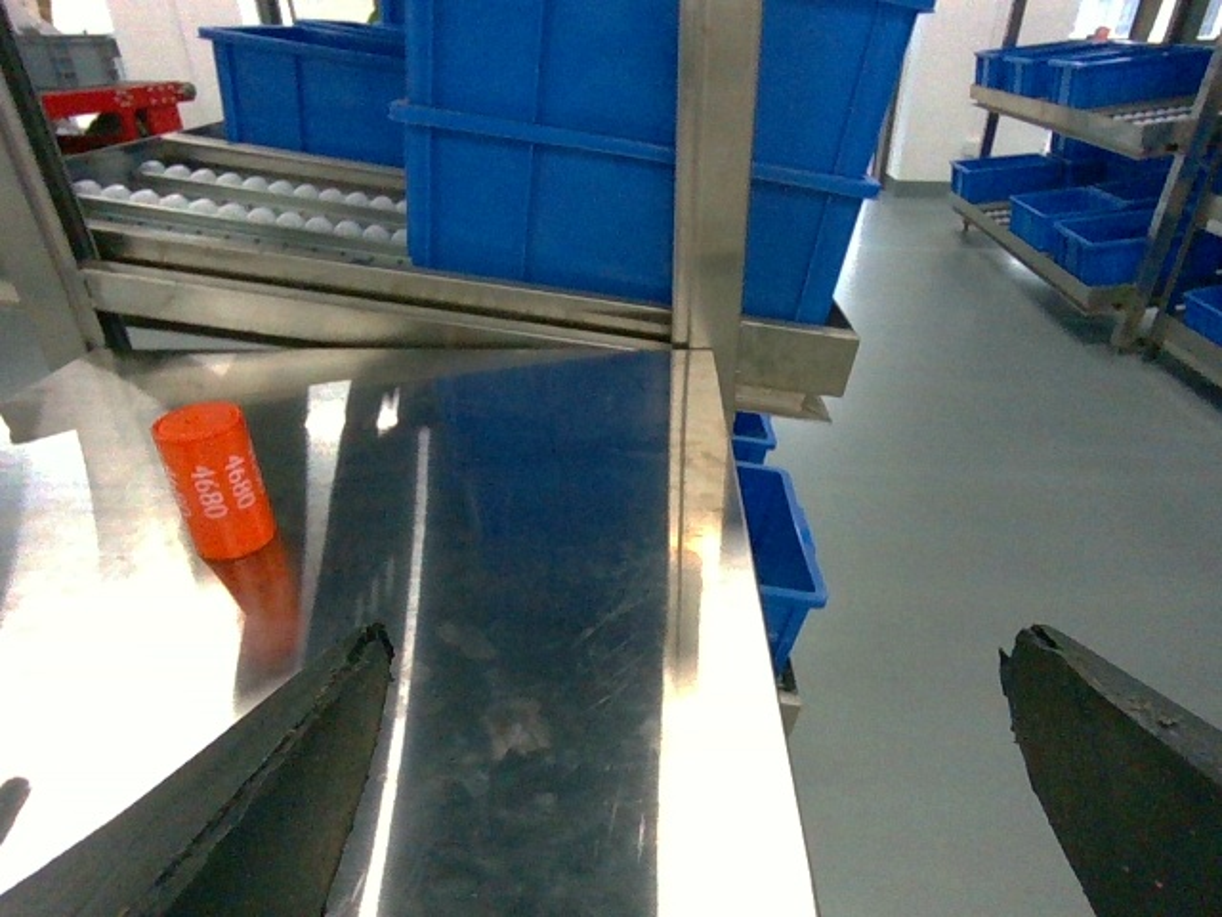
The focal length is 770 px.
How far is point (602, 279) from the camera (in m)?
0.808
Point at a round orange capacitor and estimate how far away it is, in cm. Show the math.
Position in the image: (201, 438)
Endpoints: (191, 406), (241, 557)
Apparent size = sqrt((241 - 191)**2 + (557 - 406)**2) = 159 px
Real size ~ 9.2 cm
Distance from the camera = focal length * real size / apparent size = 770 * 9.2 / 159 = 44.6 cm
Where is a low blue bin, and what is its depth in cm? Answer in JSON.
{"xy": [787, 574], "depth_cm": 121.5}
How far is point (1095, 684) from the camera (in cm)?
8.3
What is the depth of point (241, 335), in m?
0.776
